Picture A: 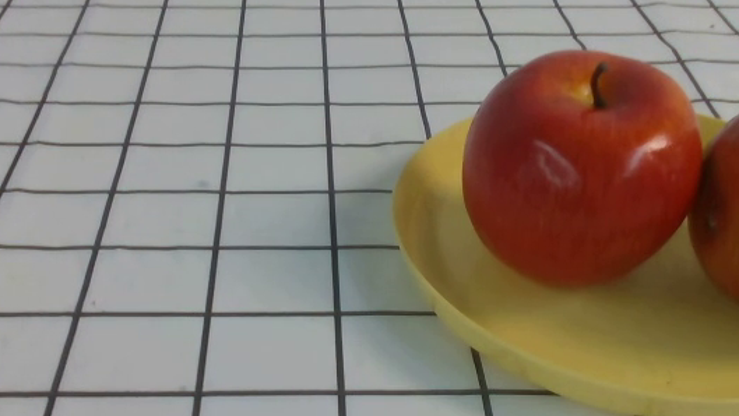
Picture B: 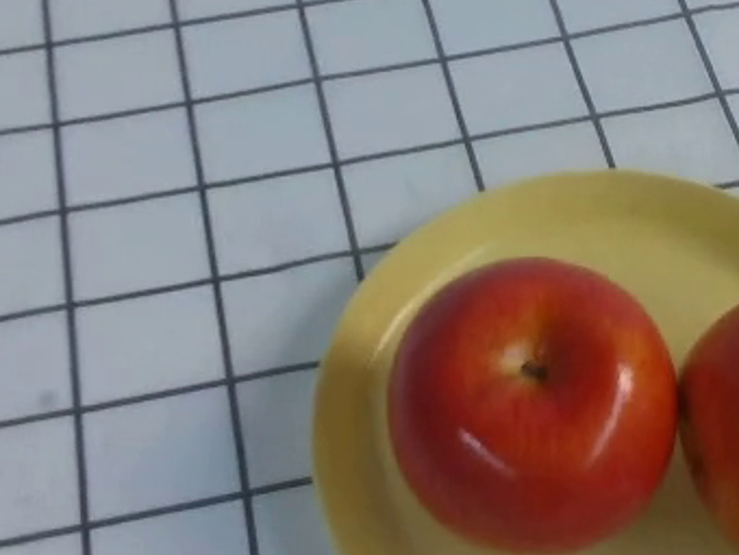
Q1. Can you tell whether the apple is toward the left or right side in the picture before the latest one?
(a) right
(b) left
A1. a

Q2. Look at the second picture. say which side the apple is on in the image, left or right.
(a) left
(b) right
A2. b

